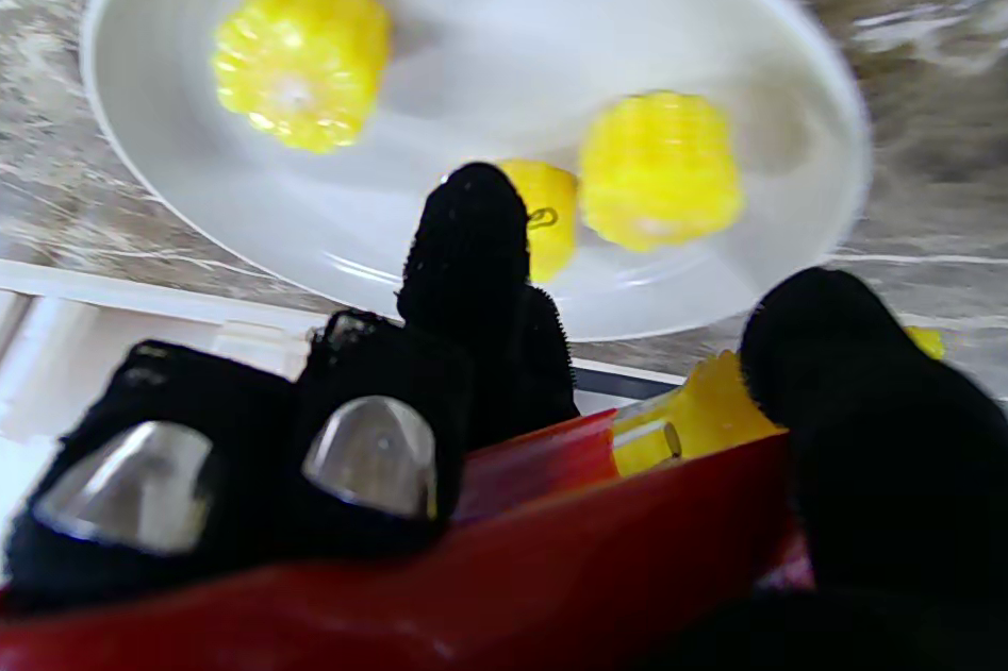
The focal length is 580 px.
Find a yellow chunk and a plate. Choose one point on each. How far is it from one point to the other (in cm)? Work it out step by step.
Yellow chunk: pixel (299, 59), depth ≈ 15.2 cm
Plate: pixel (564, 14), depth ≈ 15.9 cm
Offset in the image plane ≈ 7.3 cm
Depth offset = 15.9 - 15.2 = 0.7 cm
Straight-line distance = sqrt(offset in the image plane^2 + depth offset^2) = sqrt(7.3^2 + 0.7^2) = 7.3 cm
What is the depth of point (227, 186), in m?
0.261
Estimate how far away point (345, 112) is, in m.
0.164
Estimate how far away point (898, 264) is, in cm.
24.4
